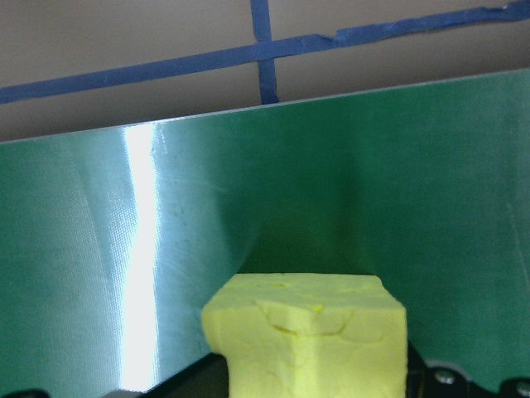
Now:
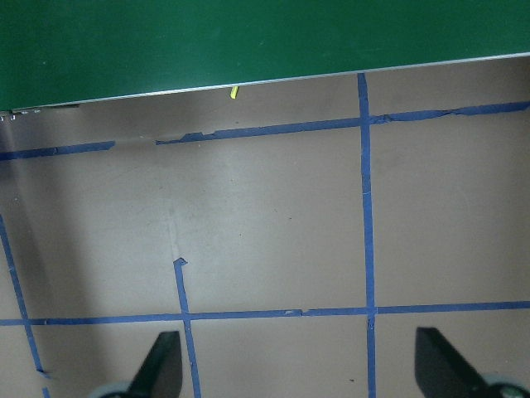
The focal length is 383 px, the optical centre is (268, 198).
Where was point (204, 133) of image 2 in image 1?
out of view
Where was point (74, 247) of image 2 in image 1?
out of view
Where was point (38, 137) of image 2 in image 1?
out of view
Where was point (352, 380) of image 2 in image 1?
out of view
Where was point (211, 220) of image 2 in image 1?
out of view
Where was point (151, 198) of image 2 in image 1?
out of view
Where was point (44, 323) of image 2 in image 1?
out of view
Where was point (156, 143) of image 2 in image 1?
out of view
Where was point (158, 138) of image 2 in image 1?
out of view
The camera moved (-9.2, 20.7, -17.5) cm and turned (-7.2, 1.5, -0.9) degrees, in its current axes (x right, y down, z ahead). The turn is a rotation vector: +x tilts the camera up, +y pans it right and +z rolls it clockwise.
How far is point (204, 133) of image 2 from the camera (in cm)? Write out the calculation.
Match in image 1: out of view, so can't triangulate
Depth ≈ 46.5 cm
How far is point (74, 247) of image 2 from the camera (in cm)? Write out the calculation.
Match in image 1: out of view, so can't triangulate
Depth ≈ 52.0 cm
